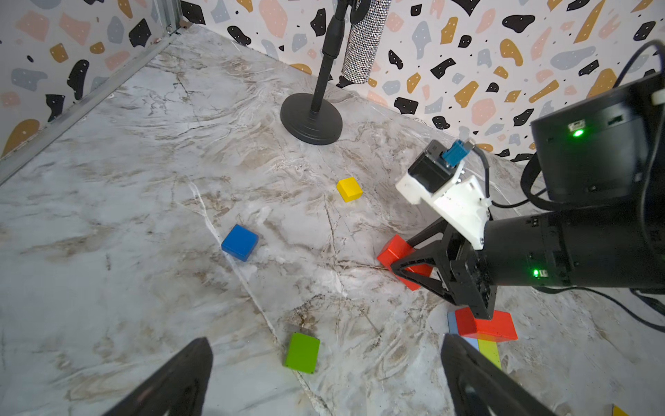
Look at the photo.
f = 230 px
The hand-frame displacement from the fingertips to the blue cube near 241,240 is 9.8 cm to the left, 5.4 cm down and 17.0 cm forward.
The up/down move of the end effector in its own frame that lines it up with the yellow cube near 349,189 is 3.7 cm down.
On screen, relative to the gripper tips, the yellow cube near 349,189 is higher.
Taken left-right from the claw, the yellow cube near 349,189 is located 3.6 cm to the right.
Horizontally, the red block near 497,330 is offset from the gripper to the right.
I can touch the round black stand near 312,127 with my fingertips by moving 2.2 cm to the left, 3.8 cm up and 35.8 cm forward.
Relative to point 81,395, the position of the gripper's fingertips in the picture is higher.
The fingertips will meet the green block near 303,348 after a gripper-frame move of 2.3 cm to the left, 12.6 cm down and 9.4 cm forward.
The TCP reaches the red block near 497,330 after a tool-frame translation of 20.3 cm to the right, 14.8 cm down and 13.0 cm forward.
